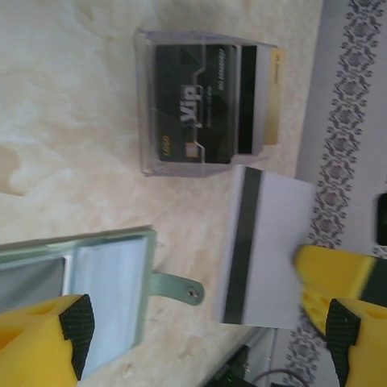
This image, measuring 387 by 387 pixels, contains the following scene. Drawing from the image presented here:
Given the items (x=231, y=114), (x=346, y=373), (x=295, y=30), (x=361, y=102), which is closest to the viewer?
(x=346, y=373)

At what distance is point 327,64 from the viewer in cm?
67.4

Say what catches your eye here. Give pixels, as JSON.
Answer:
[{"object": "clear box", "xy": [206, 105]}]

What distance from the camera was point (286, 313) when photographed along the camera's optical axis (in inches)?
6.98

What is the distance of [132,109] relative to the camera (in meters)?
0.23

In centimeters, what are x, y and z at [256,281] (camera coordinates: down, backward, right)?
(4.8, -17.1, 3.4)

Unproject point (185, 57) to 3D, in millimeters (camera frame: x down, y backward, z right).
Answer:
(-97, -226, -5)

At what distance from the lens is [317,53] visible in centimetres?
68.4

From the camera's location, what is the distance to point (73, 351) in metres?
0.08

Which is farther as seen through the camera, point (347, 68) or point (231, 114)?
point (347, 68)

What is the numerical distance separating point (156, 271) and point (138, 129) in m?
0.13

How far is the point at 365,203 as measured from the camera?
2.112 feet

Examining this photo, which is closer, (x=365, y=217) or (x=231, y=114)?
(x=231, y=114)

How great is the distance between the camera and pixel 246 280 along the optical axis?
16.9 centimetres

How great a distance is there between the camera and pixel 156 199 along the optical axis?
0.28 meters

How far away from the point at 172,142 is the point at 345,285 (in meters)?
0.15

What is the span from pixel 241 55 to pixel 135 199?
13.5 cm

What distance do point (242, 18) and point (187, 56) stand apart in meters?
0.17
